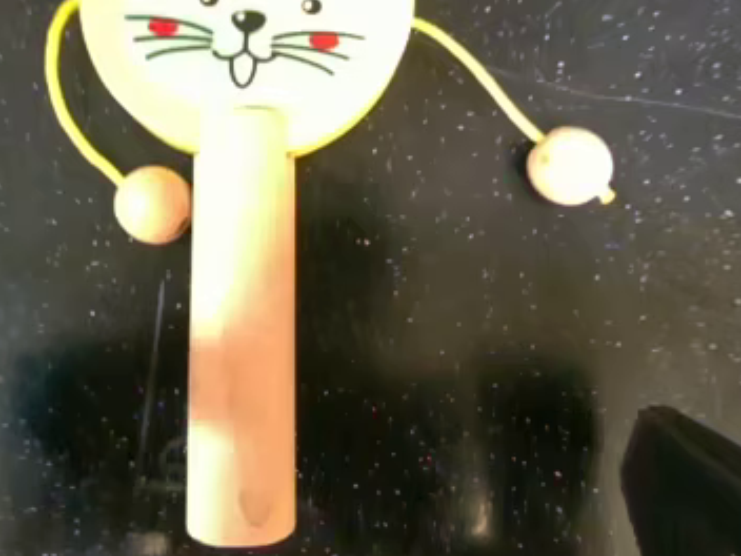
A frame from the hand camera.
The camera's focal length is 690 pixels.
Query: Report the horizontal and vertical correction that brings the gripper in line with the wooden rattle drum at [249, 3]. Give it in centimetres. Roughly is fine. Say it as you would aloud.
Result: Left: one centimetre / up: five centimetres.
Query: fingertips—the straight handle at [241, 338] distance in centimetres? Roughly is fine. Say it as you would aloud.
Result: Two centimetres.
Query: Give the along-axis distance from the fingertip plane to the wooden rattle drum at [249, 3]. Give it in centimetres. Roughly is fine. Say it as you would aloud.
Result: Three centimetres.
